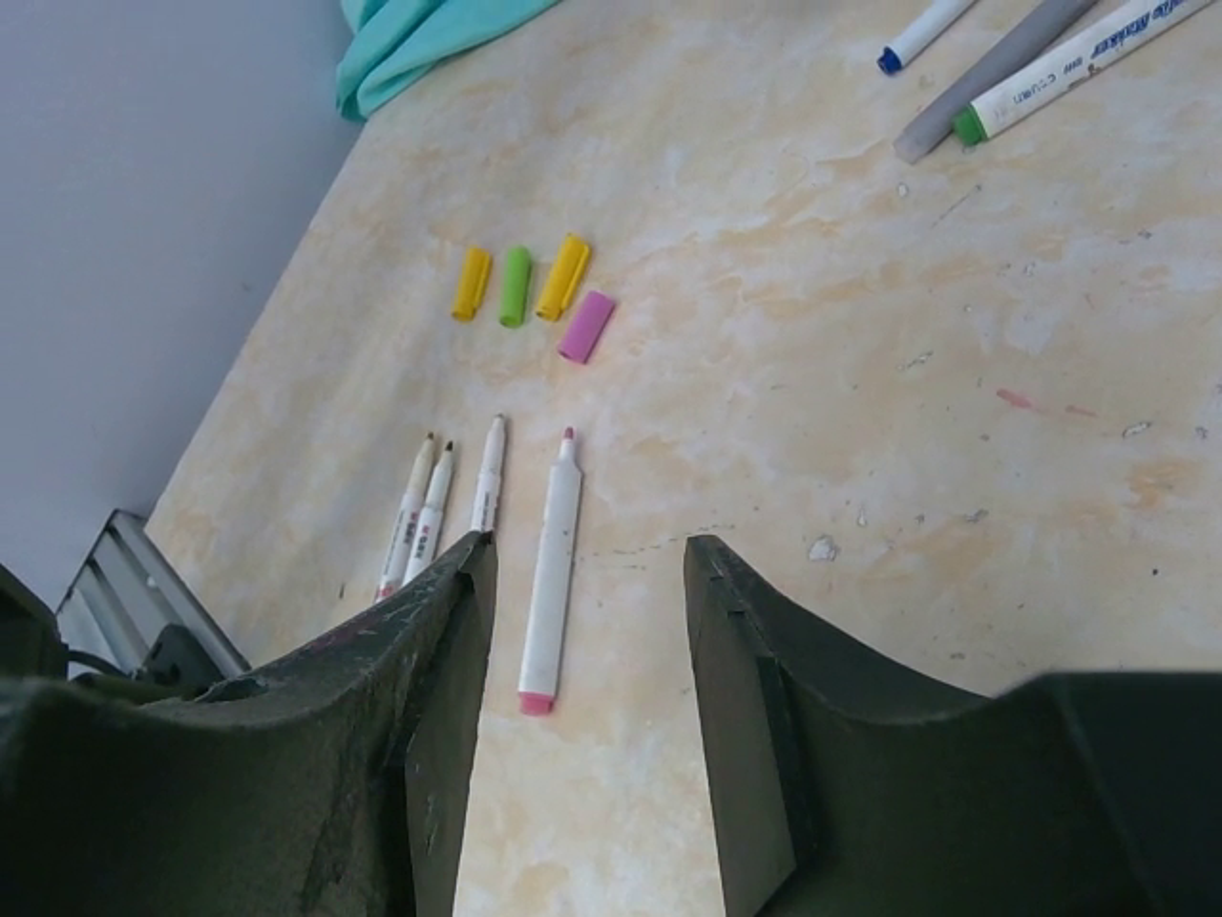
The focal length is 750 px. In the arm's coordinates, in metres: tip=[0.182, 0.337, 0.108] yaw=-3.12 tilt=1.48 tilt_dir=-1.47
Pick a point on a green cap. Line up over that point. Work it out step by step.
Green cap: at (516, 285)
Spot straight below the gripper: (797, 681)
Offset right in the image ≈ -0.106 m
Offset up in the image ≈ 0.206 m
Image right, in the arm's axes = (cos(yaw), sin(yaw)) = (cos(-3.12), sin(-3.12)) = (-1.000, -0.022)
Image up, in the arm's axes = (-sin(yaw), cos(yaw)) = (0.022, -1.000)
Move = offset right × image right + offset up × image up = -0.106 × (-1.000, -0.022) + 0.206 × (0.022, -1.000) = (0.111, -0.204) m
Target = tip + move = (0.182, 0.337) + (0.111, -0.204) = (0.293, 0.133) m
Length of the move = √(0.111² + (-0.204)²) = 0.232 m
Lined up to begin with (within 0.02 m)? 0.232 ≥ 0.02, so no
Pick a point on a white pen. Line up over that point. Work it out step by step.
White pen: at (413, 497)
Spot straight below the gripper: (797, 681)
Offset right in the image ≈ -0.169 m
Offset up in the image ≈ 0.113 m
Image right, in the arm's axes = (cos(yaw), sin(yaw)) = (cos(-3.12), sin(-3.12)) = (-1.000, -0.022)
Image up, in the arm's axes = (-sin(yaw), cos(yaw)) = (0.022, -1.000)
Move = offset right × image right + offset up × image up = -0.169 × (-1.000, -0.022) + 0.113 × (0.022, -1.000) = (0.171, -0.109) m
Target = tip + move = (0.182, 0.337) + (0.171, -0.109) = (0.353, 0.228) m
Length of the move = √(0.171² + (-0.109)²) = 0.203 m
Lined up to begin with (within 0.02 m)? 0.203 ≥ 0.02, so no
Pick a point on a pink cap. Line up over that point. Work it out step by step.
Pink cap: at (587, 325)
Spot straight below the gripper: (797, 681)
Offset right in the image ≈ -0.065 m
Offset up in the image ≈ 0.159 m
Image right, in the arm's axes = (cos(yaw), sin(yaw)) = (cos(-3.12), sin(-3.12)) = (-1.000, -0.022)
Image up, in the arm's axes = (-sin(yaw), cos(yaw)) = (0.022, -1.000)
Move = offset right × image right + offset up × image up = -0.065 × (-1.000, -0.022) + 0.159 × (0.022, -1.000) = (0.068, -0.158) m
Target = tip + move = (0.182, 0.337) + (0.068, -0.158) = (0.250, 0.179) m
Length of the move = √(0.068² + (-0.158)²) = 0.172 m
Lined up to begin with (within 0.02 m)? 0.172 ≥ 0.02, so no
